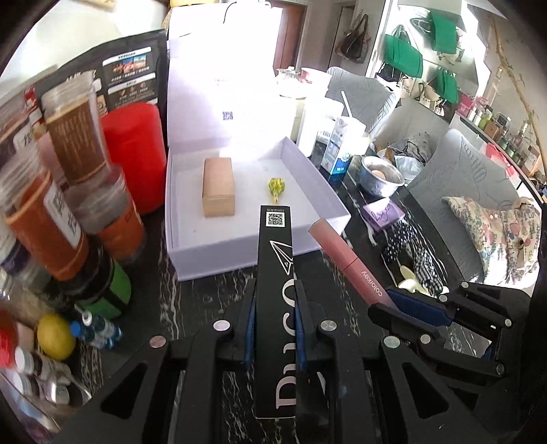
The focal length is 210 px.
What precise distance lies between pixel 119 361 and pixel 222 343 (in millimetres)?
193

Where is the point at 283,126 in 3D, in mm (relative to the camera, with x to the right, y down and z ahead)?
(22, -203, 374)

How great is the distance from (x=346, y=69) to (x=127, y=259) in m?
2.611

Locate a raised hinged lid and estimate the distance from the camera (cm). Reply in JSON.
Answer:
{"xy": [196, 97], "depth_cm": 31.6}

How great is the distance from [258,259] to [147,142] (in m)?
0.222

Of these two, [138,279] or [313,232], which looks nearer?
[313,232]

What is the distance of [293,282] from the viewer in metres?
0.103

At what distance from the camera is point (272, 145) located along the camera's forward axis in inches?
15.20

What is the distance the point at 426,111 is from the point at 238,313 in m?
2.529

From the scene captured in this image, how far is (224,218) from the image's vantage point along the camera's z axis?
29.6cm

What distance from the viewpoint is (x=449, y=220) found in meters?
0.445

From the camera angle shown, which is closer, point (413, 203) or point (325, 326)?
point (325, 326)

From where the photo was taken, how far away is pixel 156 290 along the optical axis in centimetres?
21.6

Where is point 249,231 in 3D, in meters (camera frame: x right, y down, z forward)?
(-0.032, 0.000, 0.289)

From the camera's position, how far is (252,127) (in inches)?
13.93

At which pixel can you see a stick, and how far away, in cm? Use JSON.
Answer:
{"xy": [276, 188], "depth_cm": 32.8}

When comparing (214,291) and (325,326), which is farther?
(214,291)

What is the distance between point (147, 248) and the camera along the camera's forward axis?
24.9cm

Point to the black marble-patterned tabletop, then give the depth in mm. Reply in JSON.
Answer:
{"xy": [211, 293], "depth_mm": 227}

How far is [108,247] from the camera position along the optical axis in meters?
0.185

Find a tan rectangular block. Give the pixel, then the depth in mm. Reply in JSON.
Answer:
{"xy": [219, 186], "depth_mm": 282}
